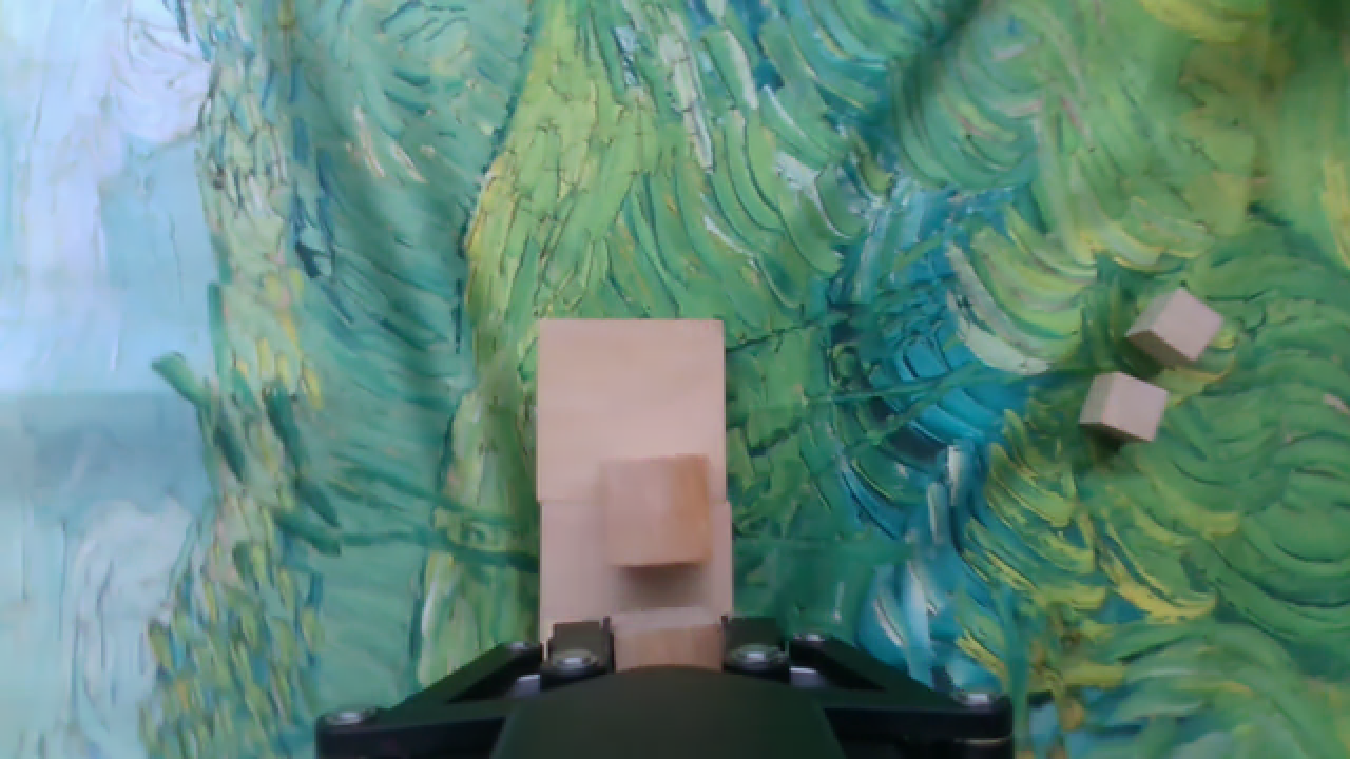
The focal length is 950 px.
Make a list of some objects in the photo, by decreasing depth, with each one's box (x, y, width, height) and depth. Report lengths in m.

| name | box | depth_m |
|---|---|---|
| flat wooden block | [1080, 373, 89, 70] | 0.347 |
| flat wooden block | [536, 320, 190, 184] | 0.307 |
| flat wooden block | [540, 500, 194, 141] | 0.303 |
| flat wooden block | [601, 455, 112, 112] | 0.275 |

